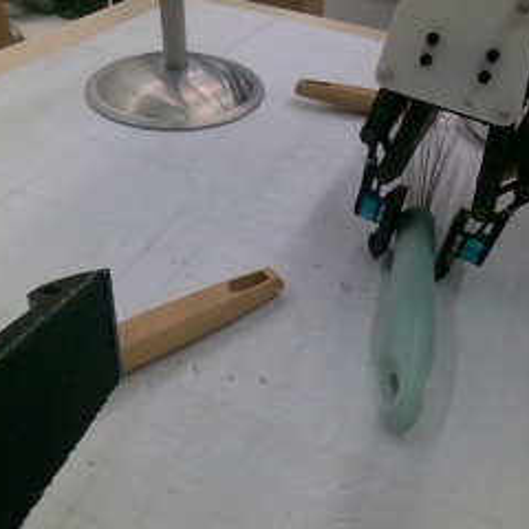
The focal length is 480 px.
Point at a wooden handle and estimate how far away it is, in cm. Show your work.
Location: (164, 327)
Endpoints: (189, 296), (207, 334)
Size in pixels = √((207 - 189)² + (334 - 296)²) = 42 px
Physical size ≈ 2.0 cm
Distance = focal length · physical size / size in pixels = 480 · 2.0 / 42 = 22.9 cm
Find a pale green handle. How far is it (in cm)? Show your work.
Location: (408, 340)
Endpoints: (384, 319), (435, 319)
Size in pixels = 435 - 384 = 51 px
Physical size ≈ 2.4 cm
Distance = focal length · physical size / size in pixels = 480 · 2.4 / 51 = 22.6 cm
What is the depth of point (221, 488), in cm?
18.1
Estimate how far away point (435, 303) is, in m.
0.242
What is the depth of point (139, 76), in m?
0.409
